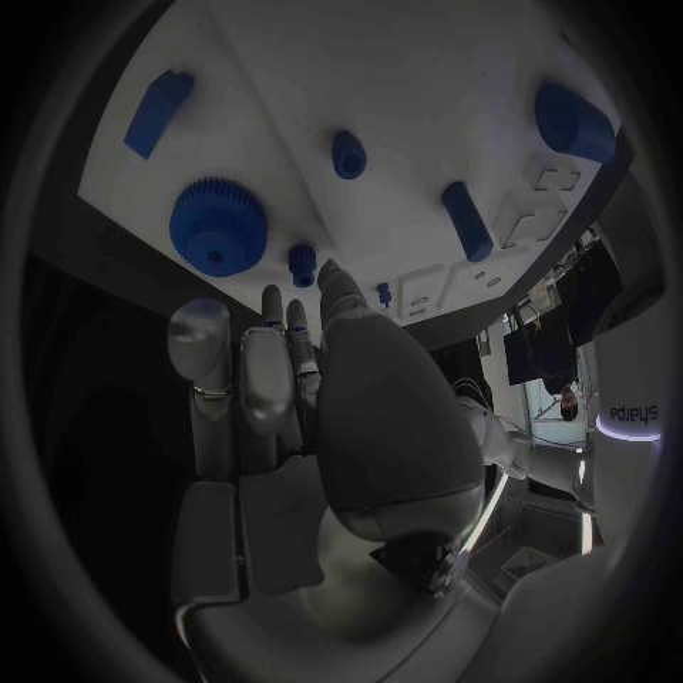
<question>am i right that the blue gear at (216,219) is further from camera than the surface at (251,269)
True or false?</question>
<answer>false</answer>
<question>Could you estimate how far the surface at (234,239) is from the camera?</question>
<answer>roughly 9.2 cm</answer>
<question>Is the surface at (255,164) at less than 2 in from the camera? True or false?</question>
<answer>false</answer>
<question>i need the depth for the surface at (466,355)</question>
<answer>roughly 149.9 cm</answer>
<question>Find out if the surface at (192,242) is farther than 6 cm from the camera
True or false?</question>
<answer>true</answer>
